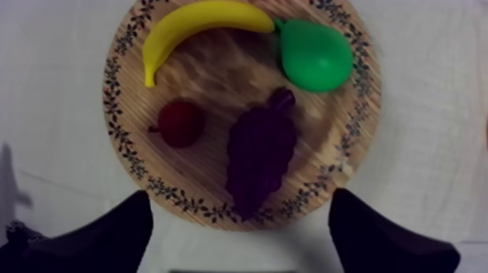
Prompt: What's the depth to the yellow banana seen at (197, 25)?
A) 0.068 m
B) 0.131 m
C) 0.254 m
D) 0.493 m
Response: C

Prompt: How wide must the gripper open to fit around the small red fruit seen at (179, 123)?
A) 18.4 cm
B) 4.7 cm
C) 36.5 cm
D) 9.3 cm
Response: B

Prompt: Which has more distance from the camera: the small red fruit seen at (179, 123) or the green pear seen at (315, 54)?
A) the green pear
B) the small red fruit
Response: B

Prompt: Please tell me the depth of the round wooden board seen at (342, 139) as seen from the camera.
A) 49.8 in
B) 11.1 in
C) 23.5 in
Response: B

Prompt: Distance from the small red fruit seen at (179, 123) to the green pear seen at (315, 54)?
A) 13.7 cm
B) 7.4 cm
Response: A

